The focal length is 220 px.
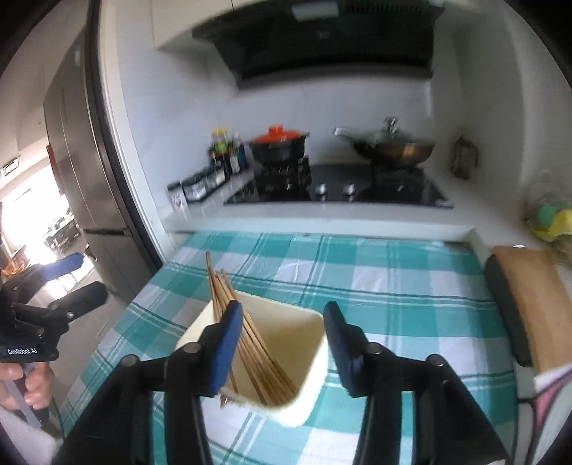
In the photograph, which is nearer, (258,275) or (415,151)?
(258,275)

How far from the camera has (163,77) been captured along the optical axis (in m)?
0.604

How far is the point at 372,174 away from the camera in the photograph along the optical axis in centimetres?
69.6

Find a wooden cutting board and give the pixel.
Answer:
(529, 286)

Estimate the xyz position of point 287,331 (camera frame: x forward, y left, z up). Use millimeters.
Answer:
(281, -7, -114)

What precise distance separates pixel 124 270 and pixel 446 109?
1.886 meters

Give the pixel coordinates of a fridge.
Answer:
(82, 172)

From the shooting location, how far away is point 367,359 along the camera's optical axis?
0.244 feet

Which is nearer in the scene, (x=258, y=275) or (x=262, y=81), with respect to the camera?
(x=258, y=275)

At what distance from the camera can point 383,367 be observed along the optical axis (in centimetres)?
6.6

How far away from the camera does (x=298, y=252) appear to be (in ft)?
1.786

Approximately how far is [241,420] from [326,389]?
0.135 metres

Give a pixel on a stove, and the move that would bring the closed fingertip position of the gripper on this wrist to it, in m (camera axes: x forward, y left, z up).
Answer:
(336, 190), offset (0.558, -0.177, 0.223)

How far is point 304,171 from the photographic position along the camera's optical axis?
0.819 m

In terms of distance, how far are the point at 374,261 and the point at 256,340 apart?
1.070 feet

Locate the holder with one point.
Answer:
(304, 379)

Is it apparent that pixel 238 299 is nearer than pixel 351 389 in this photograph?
No

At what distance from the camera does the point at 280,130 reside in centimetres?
73.4

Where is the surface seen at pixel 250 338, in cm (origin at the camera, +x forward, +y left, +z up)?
(27.3, 4.2, -12.1)

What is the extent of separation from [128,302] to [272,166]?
5.076 ft

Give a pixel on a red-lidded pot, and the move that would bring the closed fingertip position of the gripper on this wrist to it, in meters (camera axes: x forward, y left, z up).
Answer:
(279, 143), offset (0.573, 0.010, 0.394)

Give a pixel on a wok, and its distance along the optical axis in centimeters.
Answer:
[393,147], 53.9 centimeters

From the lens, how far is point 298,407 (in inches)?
7.23
